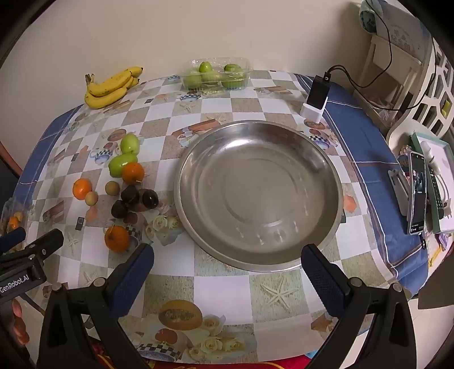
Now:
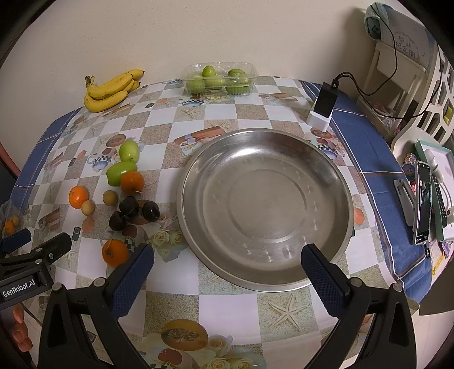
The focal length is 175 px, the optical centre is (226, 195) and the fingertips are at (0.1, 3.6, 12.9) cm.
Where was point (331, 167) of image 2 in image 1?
[322, 156]
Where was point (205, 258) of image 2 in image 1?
[201, 241]
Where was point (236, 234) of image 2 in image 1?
[230, 218]
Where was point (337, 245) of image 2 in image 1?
[327, 229]
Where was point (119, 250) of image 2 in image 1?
[121, 235]
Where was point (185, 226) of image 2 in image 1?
[182, 212]
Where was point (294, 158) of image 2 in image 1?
[286, 148]
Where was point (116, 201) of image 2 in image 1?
[118, 191]
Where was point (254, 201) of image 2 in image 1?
[247, 188]
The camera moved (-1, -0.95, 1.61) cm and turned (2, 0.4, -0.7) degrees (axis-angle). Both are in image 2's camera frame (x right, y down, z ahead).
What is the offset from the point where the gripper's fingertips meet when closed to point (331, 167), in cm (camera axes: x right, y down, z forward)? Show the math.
Same point in image 1: (322, 156)
Lens distortion: too large to triangulate
Depth by eye ≈ 23.0 cm
Right of the camera ≈ 16.2 cm
Down from the camera ≈ -4.3 cm
From the fingertips = (right, down, depth) − fingertips = (16.2, -4.3, 23.0) − (0.1, 3.6, 12.9) = (16.1, -7.9, 10.1) cm
Between the fingers? no
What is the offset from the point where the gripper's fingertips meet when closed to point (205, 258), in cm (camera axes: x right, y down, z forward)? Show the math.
Same point in image 1: (201, 241)
Lens distortion: too large to triangulate
Depth by eye ≈ 16.8 cm
Right of the camera ≈ -2.1 cm
Down from the camera ≈ 6.4 cm
From the fingertips = (right, down, depth) − fingertips = (-2.1, 6.4, 16.8) − (0.1, 3.6, 12.9) = (-2.2, 2.8, 3.9) cm
Between the fingers? no
